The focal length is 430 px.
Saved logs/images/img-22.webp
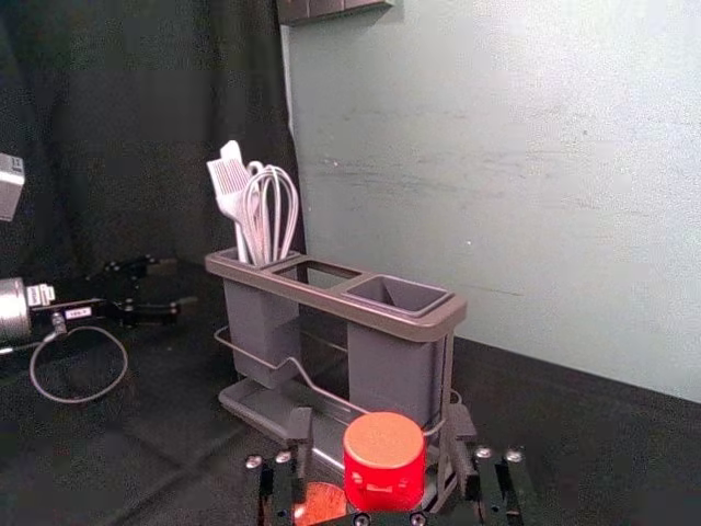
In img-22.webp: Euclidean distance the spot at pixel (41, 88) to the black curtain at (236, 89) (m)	0.347
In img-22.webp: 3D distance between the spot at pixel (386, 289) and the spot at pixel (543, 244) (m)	0.532
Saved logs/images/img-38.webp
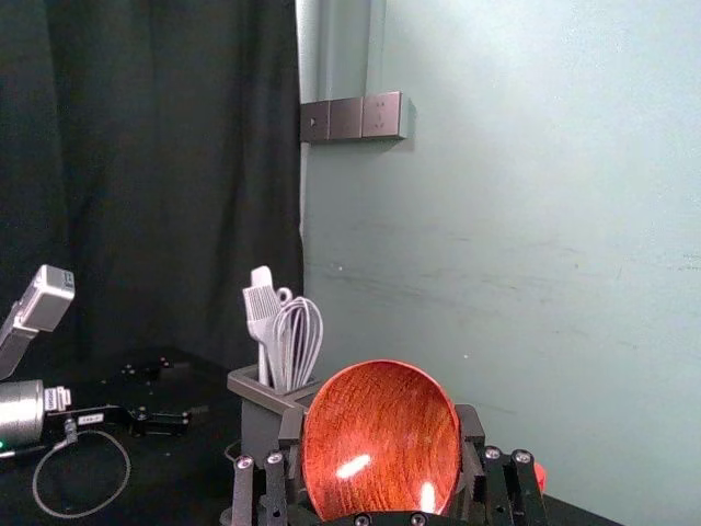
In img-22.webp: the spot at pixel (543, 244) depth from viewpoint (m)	0.757
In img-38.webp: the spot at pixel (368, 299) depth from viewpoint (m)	0.979
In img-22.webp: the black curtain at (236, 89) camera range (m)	0.912
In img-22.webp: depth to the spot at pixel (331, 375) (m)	0.497
